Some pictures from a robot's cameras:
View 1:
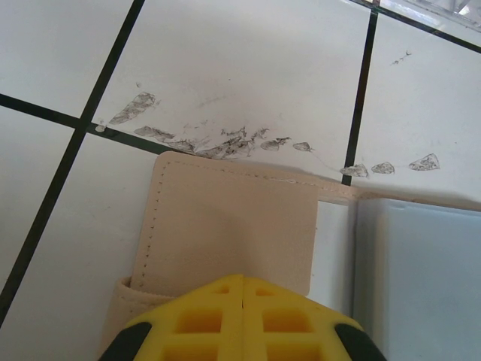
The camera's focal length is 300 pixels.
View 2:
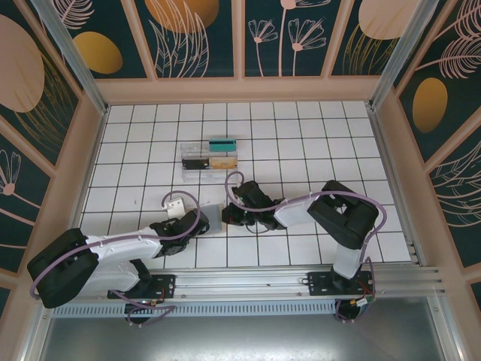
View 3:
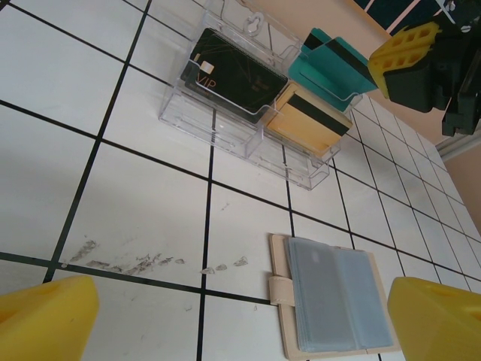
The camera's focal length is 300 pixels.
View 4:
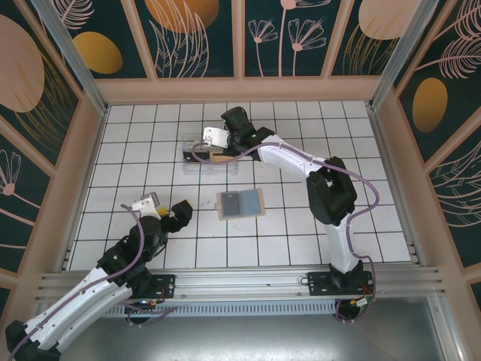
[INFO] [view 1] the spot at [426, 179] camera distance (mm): 125
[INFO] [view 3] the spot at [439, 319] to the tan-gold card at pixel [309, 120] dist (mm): 270
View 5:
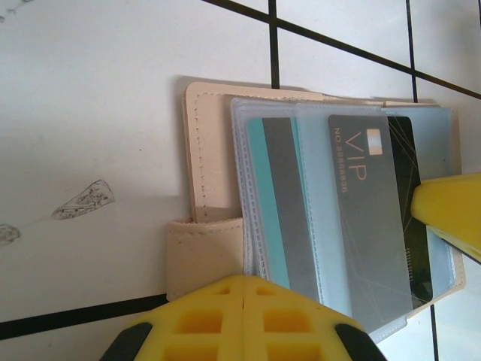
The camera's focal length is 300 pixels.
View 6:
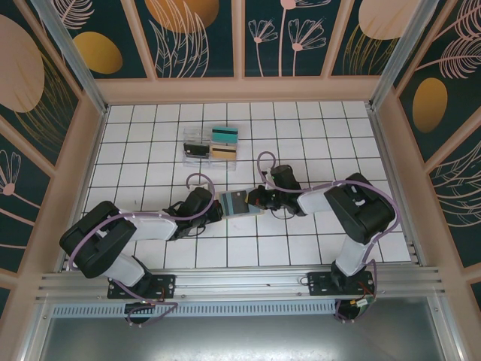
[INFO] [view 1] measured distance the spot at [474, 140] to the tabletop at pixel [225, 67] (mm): 117
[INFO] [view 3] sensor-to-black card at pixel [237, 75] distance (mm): 277
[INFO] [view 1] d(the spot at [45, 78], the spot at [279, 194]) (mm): 92
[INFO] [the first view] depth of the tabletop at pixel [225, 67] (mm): 118
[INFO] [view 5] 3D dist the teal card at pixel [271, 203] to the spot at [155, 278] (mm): 42
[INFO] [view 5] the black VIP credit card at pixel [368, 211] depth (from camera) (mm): 118
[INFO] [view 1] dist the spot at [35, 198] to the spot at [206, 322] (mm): 69
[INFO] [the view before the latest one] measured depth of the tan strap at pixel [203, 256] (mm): 83
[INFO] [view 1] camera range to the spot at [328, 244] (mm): 110
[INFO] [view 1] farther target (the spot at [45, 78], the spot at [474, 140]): spot at [474, 140]
